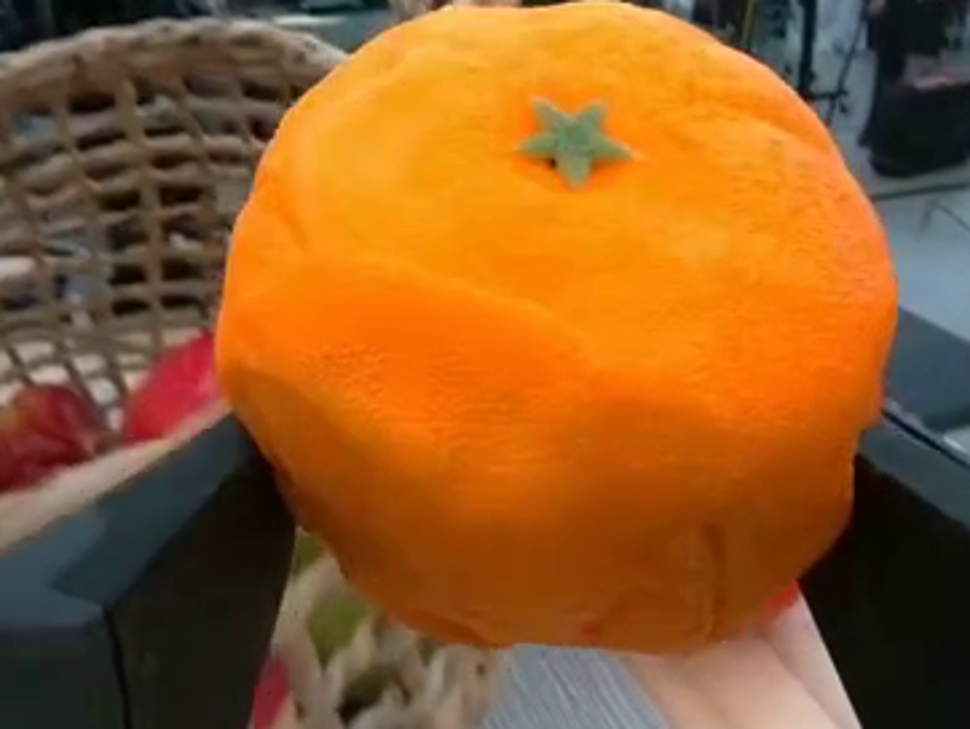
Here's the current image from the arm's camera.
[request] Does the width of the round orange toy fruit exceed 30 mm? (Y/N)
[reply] Y
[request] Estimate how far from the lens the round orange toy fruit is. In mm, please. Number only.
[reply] 76
